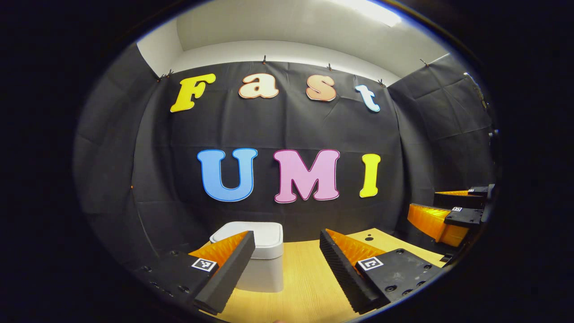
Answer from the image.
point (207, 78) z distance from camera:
67.7 cm
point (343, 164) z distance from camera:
78.5 cm
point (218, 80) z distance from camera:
69.2 cm
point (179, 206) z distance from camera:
65.4 cm
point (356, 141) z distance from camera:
80.4 cm
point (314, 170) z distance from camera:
75.6 cm
